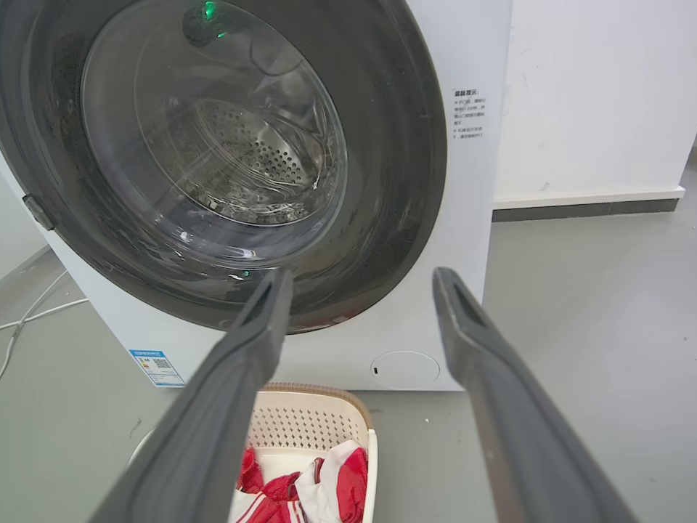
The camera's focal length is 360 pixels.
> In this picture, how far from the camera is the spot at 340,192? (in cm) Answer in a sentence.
The estimated depth of the spot at 340,192 from the camera is 41.1 centimeters.
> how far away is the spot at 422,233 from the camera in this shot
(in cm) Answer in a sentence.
In this image, the depth of the spot at 422,233 is roughly 37.8 centimeters.
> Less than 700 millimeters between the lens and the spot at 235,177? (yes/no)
Yes
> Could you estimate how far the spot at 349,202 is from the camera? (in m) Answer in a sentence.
The spot at 349,202 appears at a camera distance of 0.402 meters.
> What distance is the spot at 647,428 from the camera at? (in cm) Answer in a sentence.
In this image, the depth of the spot at 647,428 is roughly 56.6 centimeters.
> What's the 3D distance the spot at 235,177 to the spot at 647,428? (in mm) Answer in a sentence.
In the real scene, the spot at 235,177 and the spot at 647,428 are separated by 752 millimeters, point to point.
